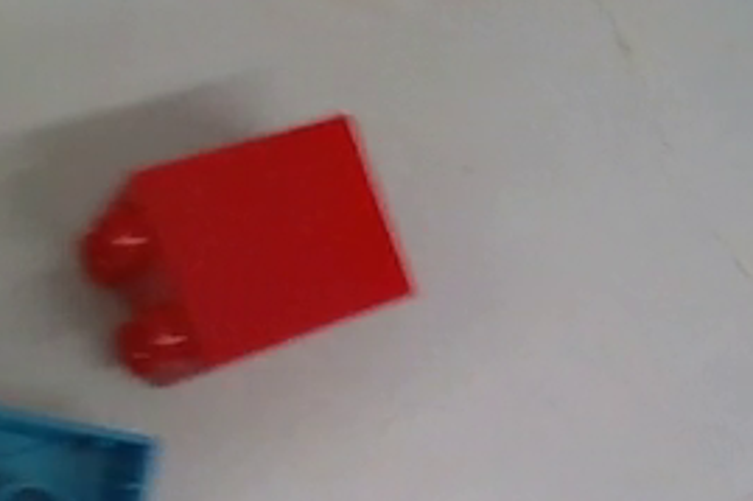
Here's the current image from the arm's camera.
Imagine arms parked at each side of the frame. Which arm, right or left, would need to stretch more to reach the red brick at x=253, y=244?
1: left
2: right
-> 2
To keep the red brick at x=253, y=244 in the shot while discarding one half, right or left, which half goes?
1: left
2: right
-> 2
